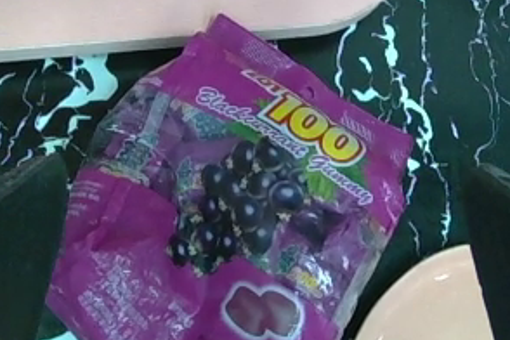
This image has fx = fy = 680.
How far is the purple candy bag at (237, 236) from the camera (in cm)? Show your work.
Real size: about 13.5 cm
Opposite edges: (87, 163), (357, 295)
Size in the image = sqrt((357 - 87)^2 + (295 - 163)^2) = 301 px
Distance = focal length * real size / size in the image = 680 * 13.5 / 301 = 30.5 cm
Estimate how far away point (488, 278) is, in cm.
13.3
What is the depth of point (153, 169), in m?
0.315
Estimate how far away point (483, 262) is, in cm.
13.7
